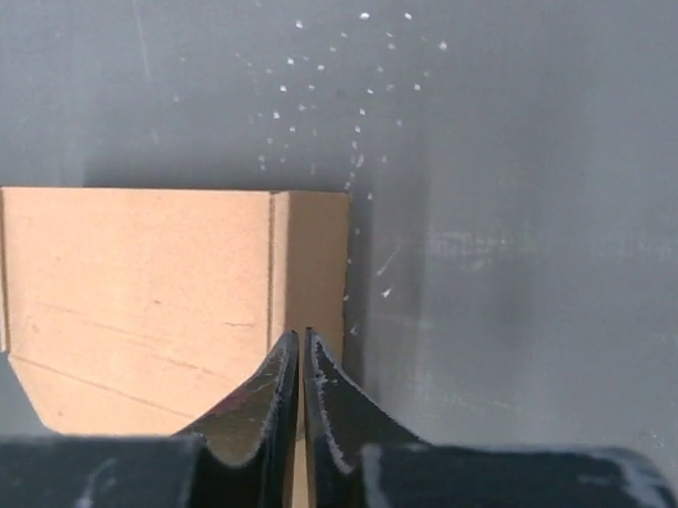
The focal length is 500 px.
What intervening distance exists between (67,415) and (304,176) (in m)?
0.17

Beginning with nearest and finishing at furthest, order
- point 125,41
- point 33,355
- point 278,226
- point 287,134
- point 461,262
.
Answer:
point 278,226
point 461,262
point 287,134
point 33,355
point 125,41

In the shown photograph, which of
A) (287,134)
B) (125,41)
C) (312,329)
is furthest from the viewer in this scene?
(125,41)

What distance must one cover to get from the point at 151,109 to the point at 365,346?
16.8 centimetres

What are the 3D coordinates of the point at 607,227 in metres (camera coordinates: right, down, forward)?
(0.088, -0.008, 0.168)

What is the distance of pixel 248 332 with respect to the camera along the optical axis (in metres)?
0.18

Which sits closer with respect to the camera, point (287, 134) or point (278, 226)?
point (278, 226)

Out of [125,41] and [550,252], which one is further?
[125,41]

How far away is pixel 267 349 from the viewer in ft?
0.58

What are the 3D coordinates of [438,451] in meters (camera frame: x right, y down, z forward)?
(0.007, 0.013, 0.033)

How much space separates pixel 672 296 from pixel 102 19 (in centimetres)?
30.0

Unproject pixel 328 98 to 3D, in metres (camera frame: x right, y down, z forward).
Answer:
(-0.005, -0.065, 0.213)

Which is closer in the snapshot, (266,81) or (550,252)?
(550,252)

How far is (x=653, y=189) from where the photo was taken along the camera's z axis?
0.531 feet

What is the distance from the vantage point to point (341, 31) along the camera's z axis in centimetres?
20.9

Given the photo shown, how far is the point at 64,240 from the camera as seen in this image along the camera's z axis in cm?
22.6

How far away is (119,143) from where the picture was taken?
0.28m

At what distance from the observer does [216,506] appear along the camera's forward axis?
1.39 inches

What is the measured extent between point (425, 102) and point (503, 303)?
0.08 meters

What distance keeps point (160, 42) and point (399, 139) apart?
14.4 cm

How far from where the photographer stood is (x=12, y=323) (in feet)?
0.83

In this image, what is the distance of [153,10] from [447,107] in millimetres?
167

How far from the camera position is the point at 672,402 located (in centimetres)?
16.2
